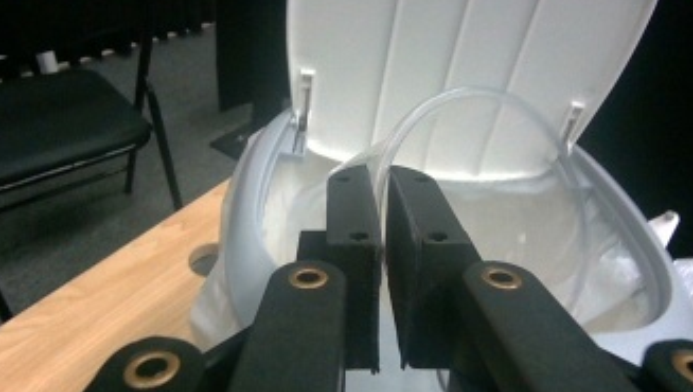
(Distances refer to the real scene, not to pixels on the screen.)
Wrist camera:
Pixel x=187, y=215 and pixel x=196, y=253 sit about 6.5 cm from each other.
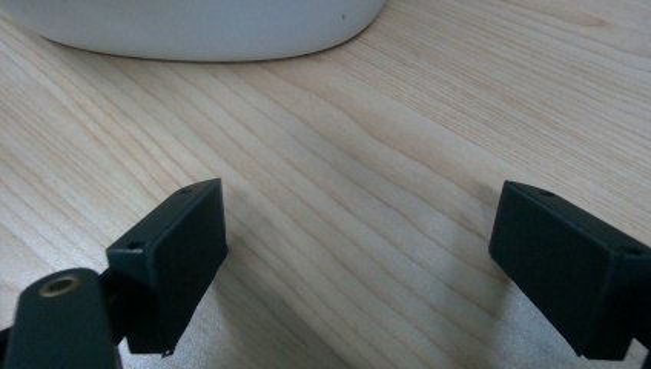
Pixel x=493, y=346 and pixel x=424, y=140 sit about 6.8 cm from each other.
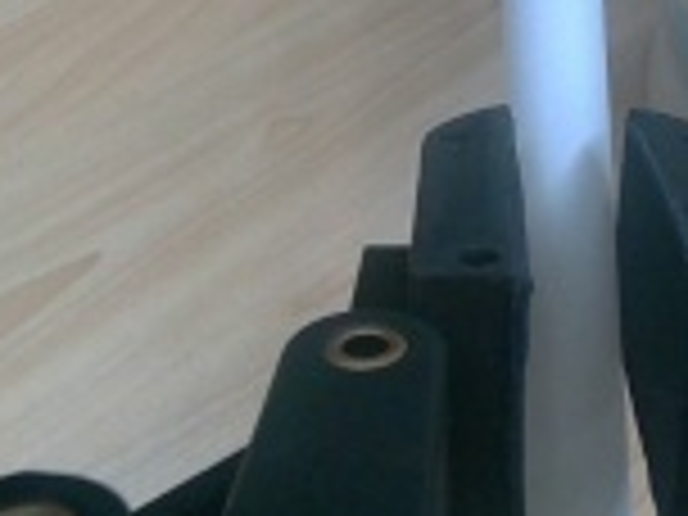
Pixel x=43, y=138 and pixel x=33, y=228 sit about 3.6 cm from each other.
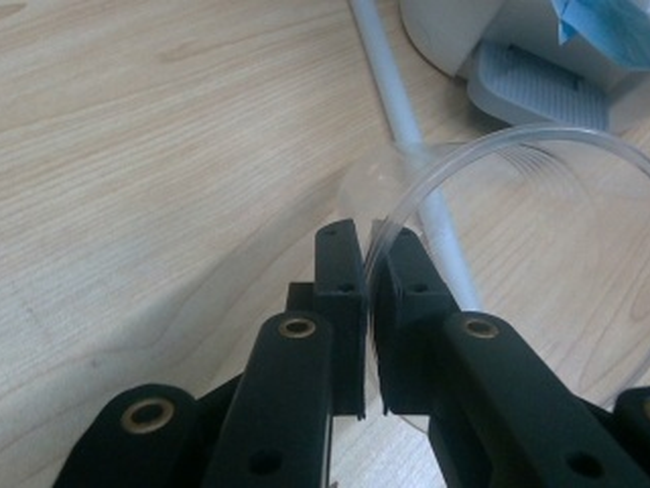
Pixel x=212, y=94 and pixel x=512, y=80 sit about 13.7 cm from each other.
